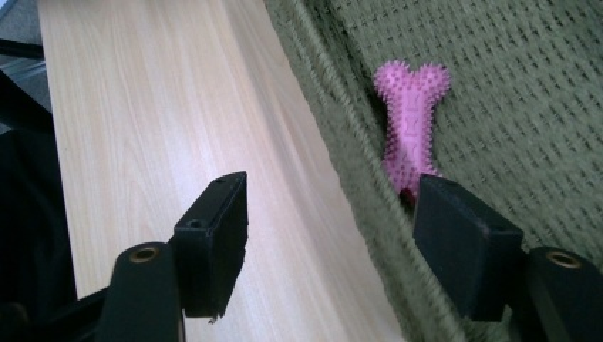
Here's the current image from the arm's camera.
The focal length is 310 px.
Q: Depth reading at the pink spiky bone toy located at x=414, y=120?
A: ~23 cm.
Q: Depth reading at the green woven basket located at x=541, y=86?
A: ~25 cm.
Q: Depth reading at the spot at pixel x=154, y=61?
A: ~32 cm.
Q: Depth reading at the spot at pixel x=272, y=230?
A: ~26 cm.
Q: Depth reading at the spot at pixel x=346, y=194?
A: ~25 cm.
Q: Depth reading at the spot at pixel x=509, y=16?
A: ~27 cm.
